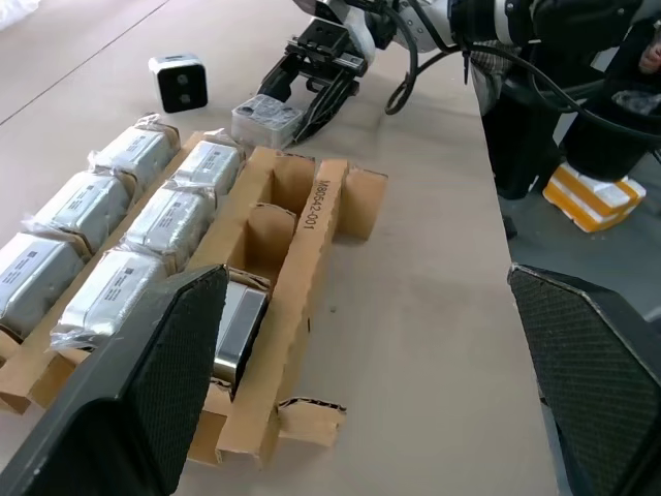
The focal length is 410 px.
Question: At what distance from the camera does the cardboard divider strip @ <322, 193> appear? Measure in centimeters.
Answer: 23.5cm

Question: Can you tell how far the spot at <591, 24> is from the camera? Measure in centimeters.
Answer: 28.0cm

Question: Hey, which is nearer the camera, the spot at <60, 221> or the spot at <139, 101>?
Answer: the spot at <60, 221>

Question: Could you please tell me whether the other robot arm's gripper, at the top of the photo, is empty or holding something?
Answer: Holding a clear plastic-looking item

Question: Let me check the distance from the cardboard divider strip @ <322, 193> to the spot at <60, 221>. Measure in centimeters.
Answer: 13.1cm

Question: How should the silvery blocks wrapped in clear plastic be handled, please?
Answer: Grip gently by the sides, without tearing the wrap

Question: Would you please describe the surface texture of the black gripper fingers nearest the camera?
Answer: Their inner faces have a fine, mesh-like textured pattern.

